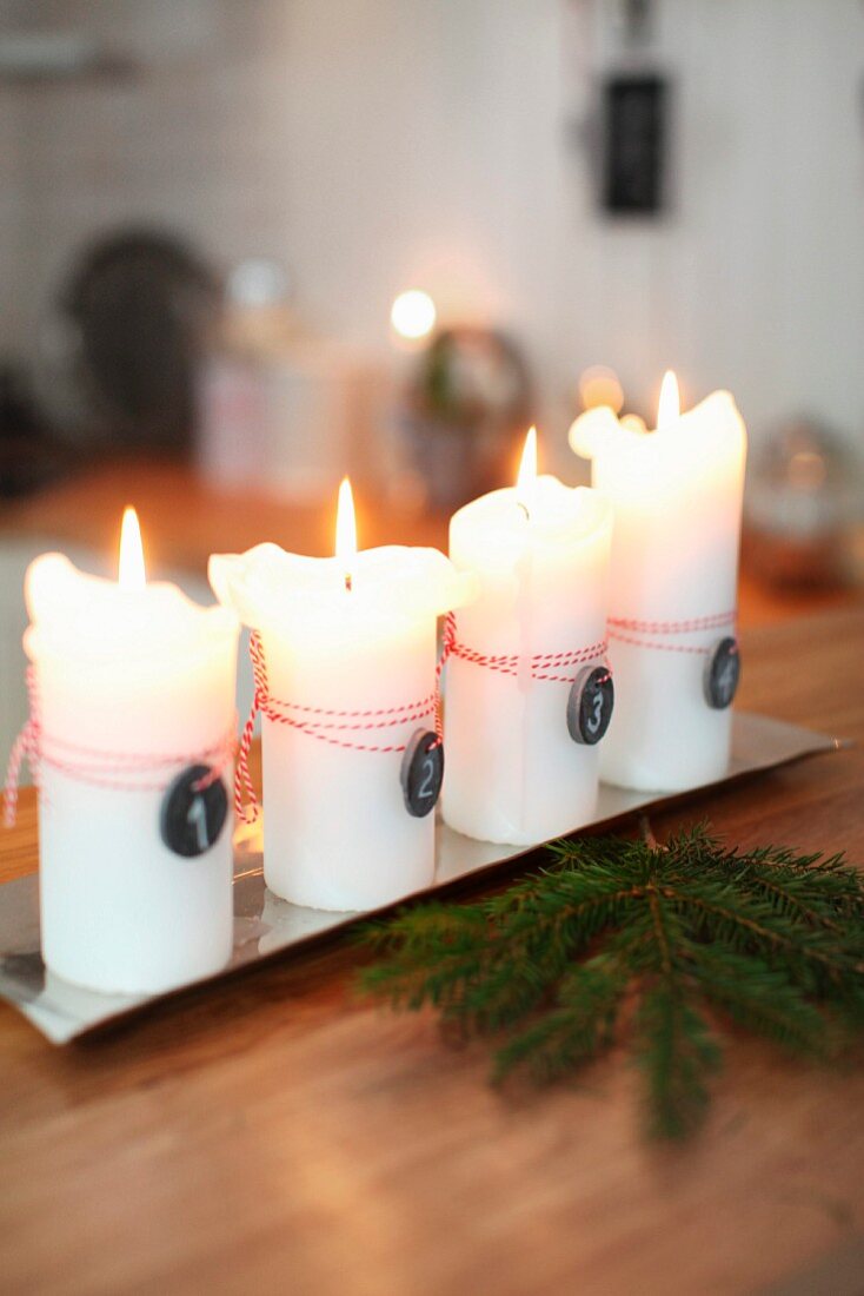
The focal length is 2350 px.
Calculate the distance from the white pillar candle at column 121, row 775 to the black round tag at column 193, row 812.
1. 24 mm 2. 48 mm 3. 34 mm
1

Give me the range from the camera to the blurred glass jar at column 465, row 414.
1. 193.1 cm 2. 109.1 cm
1

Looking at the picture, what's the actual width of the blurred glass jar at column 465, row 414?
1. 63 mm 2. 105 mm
2

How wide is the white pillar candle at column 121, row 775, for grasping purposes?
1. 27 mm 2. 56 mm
2

